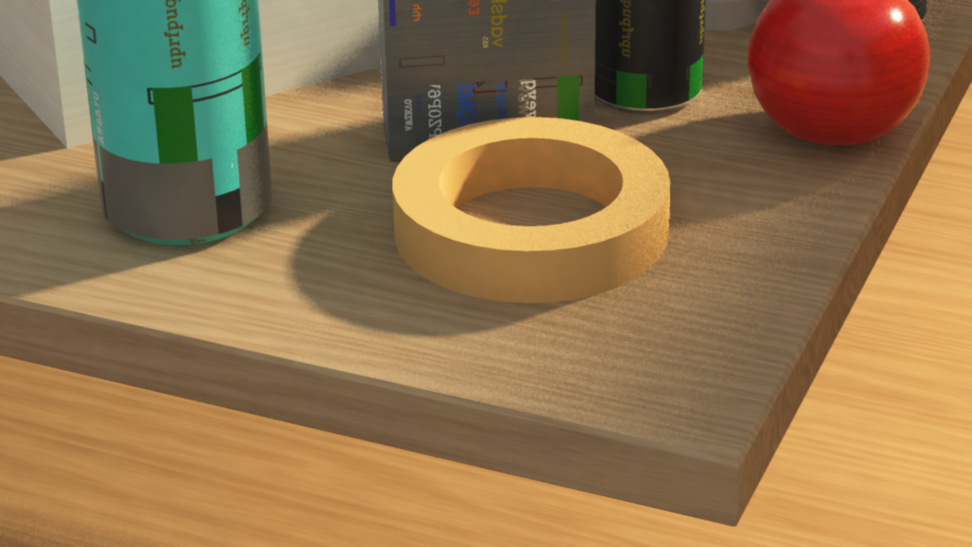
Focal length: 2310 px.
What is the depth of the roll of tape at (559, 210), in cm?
93.7
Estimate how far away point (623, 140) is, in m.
0.980
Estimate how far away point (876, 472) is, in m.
1.947
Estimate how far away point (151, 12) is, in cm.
89.7
